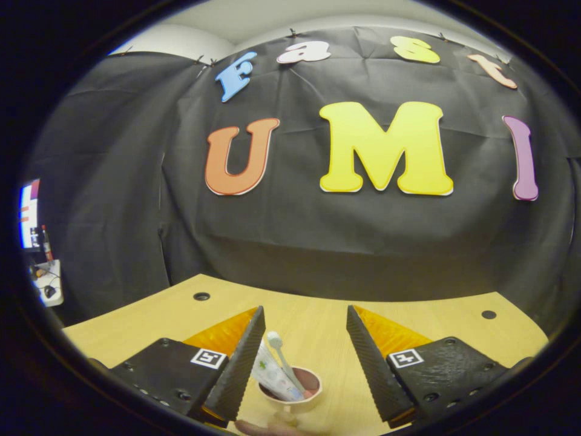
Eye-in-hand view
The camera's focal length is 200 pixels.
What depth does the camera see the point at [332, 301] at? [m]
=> 0.513
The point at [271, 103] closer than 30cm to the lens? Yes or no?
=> no
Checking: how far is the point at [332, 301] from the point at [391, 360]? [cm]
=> 50.8
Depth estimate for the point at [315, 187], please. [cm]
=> 52.4
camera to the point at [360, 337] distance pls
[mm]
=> 95
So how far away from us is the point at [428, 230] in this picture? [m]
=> 0.395
